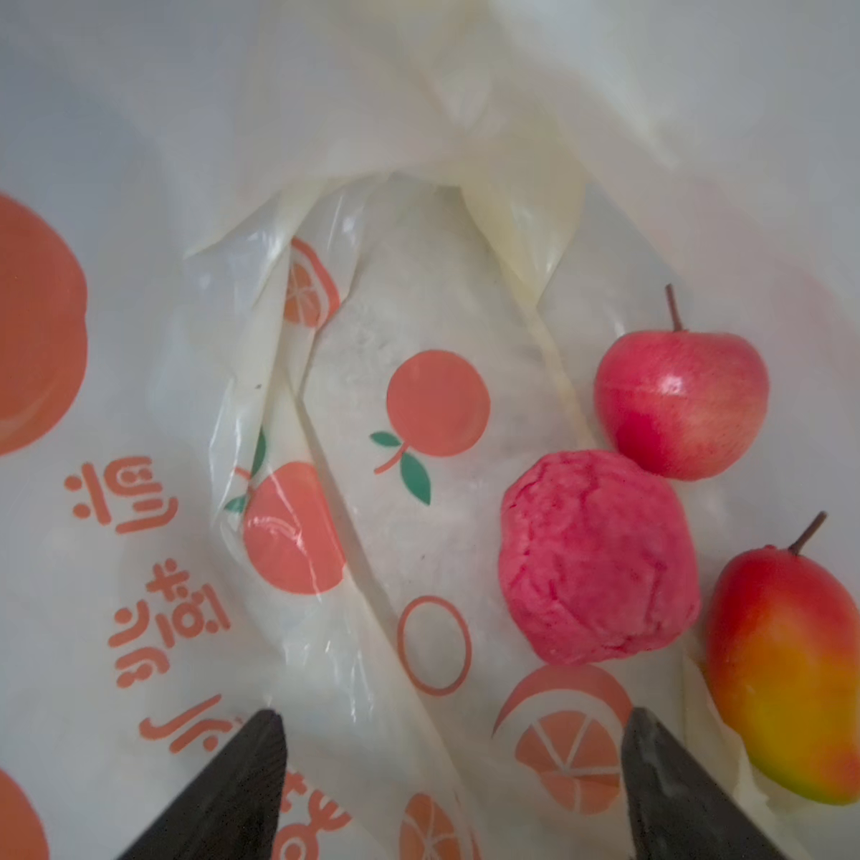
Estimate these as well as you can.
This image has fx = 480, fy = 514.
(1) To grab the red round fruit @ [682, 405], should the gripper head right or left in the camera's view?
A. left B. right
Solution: B
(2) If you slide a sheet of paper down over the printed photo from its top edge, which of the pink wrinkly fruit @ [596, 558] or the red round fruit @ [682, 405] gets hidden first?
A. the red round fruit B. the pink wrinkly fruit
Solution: A
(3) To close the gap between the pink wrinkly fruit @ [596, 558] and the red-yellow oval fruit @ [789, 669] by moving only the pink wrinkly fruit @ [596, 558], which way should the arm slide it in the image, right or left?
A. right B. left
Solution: A
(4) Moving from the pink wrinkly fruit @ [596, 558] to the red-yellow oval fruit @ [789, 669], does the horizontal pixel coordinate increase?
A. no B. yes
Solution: B
